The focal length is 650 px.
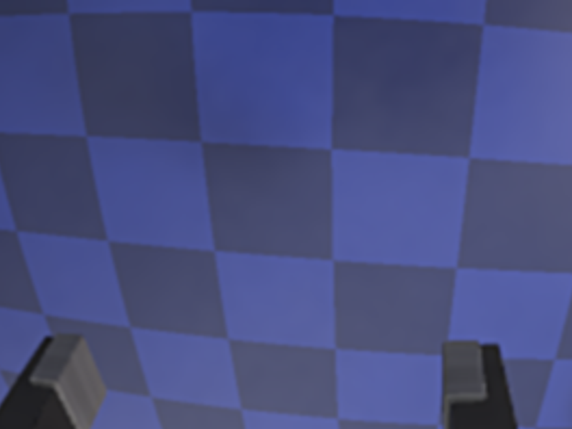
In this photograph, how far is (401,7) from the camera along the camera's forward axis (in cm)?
13.9

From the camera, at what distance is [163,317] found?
20.7 cm

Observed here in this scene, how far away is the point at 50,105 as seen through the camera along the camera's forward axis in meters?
0.17

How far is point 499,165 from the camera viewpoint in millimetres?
155

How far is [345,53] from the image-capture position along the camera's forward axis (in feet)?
0.49

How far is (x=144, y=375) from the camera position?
0.23 meters

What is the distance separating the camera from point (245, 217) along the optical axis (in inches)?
7.05

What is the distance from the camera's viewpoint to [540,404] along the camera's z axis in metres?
0.20

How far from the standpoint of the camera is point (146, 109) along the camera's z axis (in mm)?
167
